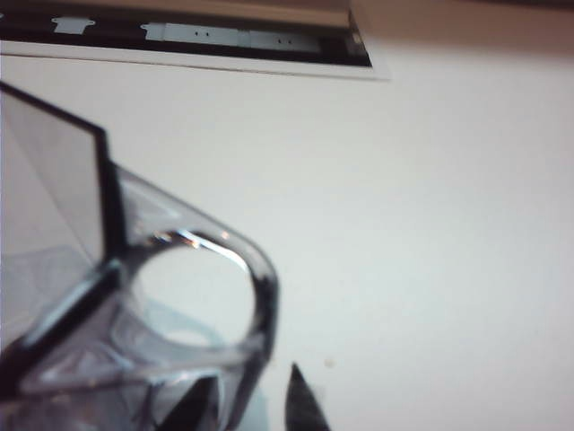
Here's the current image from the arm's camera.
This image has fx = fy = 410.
the cup @ x=134, y=350 left or right of hand	Left.
the cup @ x=134, y=350 distance along gripper axis	54 millimeters.
